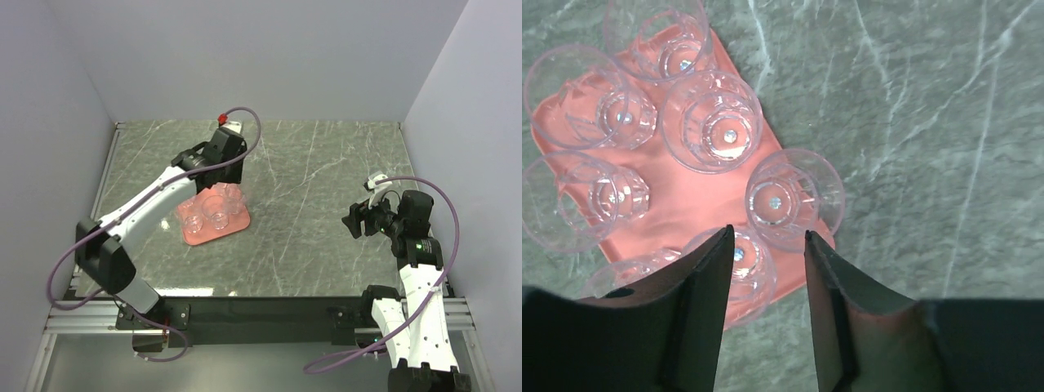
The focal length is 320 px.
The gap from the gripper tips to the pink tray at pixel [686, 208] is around 22.2cm.
